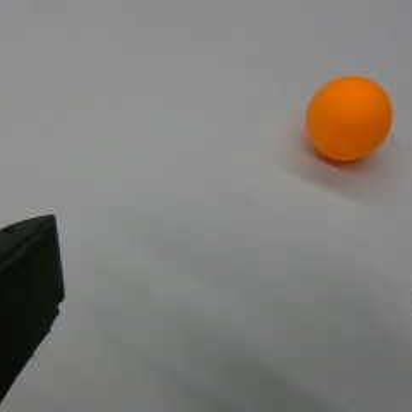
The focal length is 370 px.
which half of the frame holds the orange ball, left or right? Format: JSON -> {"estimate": "right"}
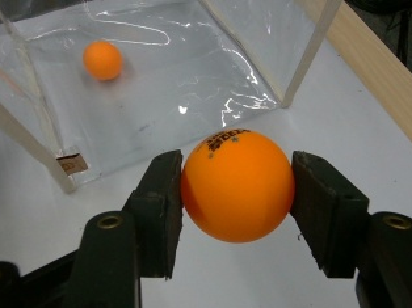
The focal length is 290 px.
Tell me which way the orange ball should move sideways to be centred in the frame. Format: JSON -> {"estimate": "right"}
